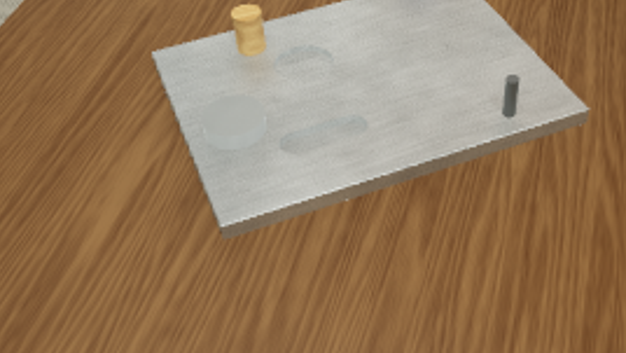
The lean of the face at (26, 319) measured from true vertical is 90 deg.
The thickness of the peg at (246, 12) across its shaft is 15 millimetres.
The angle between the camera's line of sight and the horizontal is 44 deg.
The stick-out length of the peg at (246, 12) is 22 millimetres.
